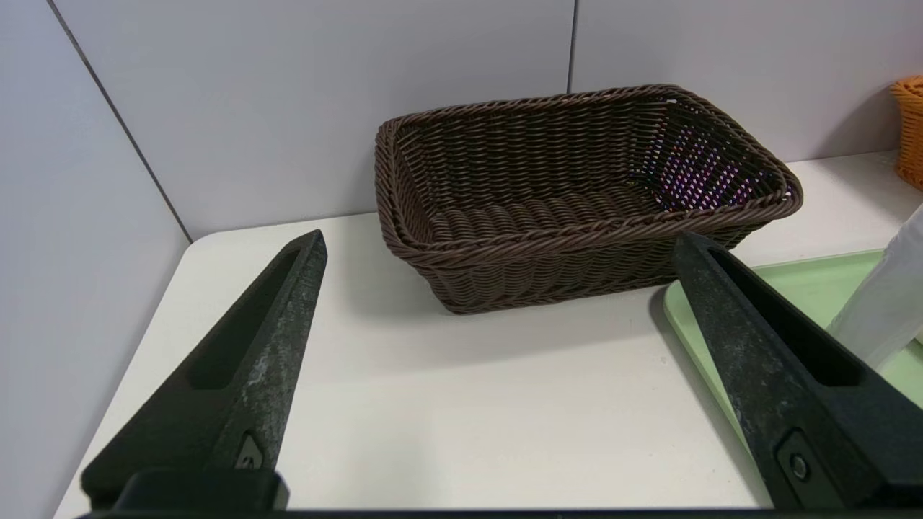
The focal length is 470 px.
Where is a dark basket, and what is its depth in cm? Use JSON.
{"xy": [543, 192], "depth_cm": 47.8}
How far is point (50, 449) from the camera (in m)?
0.300
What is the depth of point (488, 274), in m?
0.326
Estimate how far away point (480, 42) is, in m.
0.400
